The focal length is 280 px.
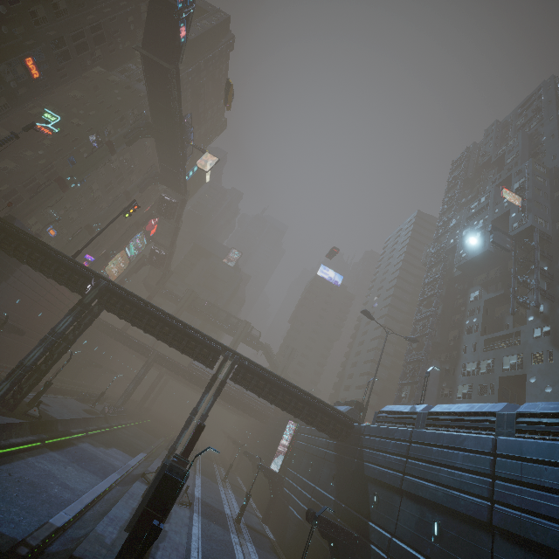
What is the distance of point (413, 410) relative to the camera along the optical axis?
20.5 m

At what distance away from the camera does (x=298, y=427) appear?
3866cm

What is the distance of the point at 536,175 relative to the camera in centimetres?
4012

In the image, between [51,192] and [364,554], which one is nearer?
[364,554]

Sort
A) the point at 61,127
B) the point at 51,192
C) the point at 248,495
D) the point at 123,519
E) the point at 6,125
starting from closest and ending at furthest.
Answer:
the point at 123,519
the point at 248,495
the point at 51,192
the point at 6,125
the point at 61,127

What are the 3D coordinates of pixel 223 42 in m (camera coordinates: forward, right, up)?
(61.97, -12.49, 52.58)

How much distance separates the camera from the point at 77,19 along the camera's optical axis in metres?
34.5

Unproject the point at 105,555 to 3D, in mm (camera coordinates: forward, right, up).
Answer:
(12414, -7739, -12239)

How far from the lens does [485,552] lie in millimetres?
11594

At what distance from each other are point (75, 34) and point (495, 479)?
56763 millimetres

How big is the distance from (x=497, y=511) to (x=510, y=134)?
70293mm

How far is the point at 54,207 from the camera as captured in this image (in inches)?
1816

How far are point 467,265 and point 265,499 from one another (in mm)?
44451

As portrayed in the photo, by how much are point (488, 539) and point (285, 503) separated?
24141 millimetres

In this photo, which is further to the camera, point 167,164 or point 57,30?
point 167,164

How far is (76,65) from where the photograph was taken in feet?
124

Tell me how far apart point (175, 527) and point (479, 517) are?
1814cm

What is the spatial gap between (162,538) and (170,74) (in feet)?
153

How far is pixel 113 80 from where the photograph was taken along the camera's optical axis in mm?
49219

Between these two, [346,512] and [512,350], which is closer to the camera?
[346,512]

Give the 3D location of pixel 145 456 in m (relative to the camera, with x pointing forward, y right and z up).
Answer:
(34.00, -16.31, -21.52)

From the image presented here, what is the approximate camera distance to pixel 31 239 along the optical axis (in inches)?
990

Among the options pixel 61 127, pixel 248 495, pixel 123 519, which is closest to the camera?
pixel 123 519
